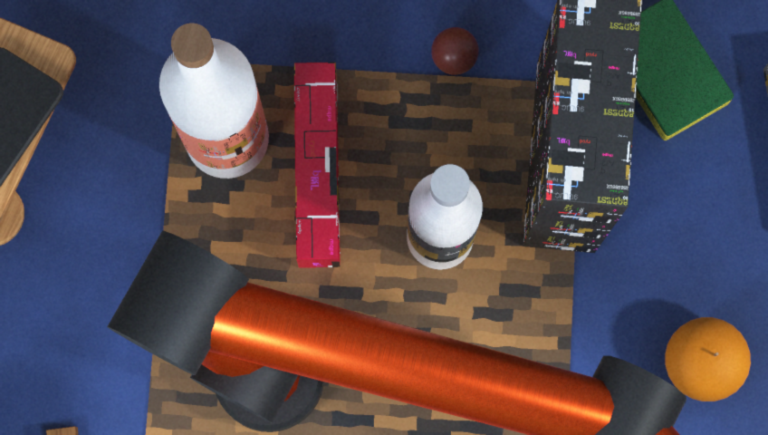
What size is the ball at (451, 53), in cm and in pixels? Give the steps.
Physical size ≈ 4.1 cm
Edges: (438, 67), (471, 34)
Apparent size = √((471 − 438)² + (67 − 34)²) = 47 px
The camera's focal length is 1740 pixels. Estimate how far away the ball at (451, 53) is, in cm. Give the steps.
Distance = focal length × physical size / apparent size = 1740 × 4.1 / 47 = 151.8 cm
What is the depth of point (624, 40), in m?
1.373
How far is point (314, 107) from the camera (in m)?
1.537
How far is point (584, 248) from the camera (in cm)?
154.3
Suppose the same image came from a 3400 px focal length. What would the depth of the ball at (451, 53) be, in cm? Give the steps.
Distance = focal length × physical size / apparent size = 3400 × 4.1 / 47 = 296.6 cm
